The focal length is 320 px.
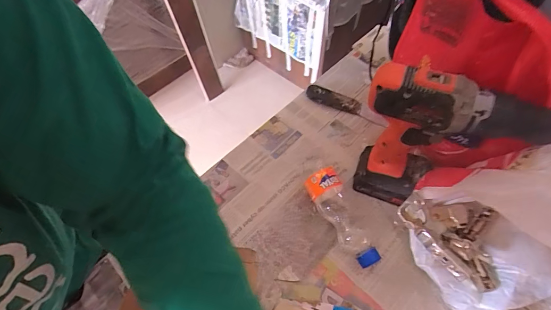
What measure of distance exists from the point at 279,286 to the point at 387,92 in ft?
0.947

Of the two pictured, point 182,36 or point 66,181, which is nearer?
point 66,181

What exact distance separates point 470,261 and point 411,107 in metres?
0.208

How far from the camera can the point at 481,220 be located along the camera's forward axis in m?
0.393

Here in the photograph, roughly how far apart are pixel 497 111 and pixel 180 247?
12.55 inches

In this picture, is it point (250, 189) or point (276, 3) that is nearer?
point (250, 189)

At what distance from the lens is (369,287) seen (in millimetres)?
430

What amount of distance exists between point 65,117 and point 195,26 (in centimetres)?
132.3

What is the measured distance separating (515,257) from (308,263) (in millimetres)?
250

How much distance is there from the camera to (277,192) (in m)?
0.503

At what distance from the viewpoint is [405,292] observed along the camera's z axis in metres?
0.422

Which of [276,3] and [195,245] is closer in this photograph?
[195,245]

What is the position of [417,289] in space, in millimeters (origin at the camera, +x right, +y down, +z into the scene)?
(190, 179, 422)

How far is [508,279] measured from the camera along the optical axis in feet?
1.203

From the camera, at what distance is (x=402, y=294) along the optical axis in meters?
0.422

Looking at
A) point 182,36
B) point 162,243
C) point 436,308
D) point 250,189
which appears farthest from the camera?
point 182,36

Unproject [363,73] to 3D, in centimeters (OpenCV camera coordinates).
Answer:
(16.6, -15.4, 59.6)

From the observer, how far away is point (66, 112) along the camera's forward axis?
193mm

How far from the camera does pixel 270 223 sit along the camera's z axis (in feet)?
1.569

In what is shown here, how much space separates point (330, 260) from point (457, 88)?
0.273m

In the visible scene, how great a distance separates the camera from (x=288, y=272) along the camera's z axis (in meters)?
0.442

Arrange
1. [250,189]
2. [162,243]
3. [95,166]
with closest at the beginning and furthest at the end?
[95,166], [162,243], [250,189]

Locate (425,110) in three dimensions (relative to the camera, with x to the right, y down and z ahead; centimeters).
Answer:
(15.4, -4.6, 32.5)
